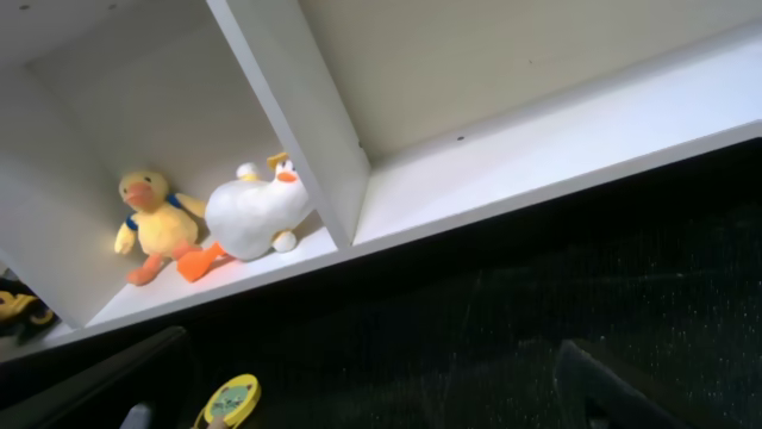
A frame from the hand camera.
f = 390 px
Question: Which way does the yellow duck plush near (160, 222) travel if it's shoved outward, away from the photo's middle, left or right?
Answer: Left

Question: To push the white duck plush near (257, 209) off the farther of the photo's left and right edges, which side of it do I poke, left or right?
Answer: Left

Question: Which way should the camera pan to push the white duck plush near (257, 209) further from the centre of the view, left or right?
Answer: Right

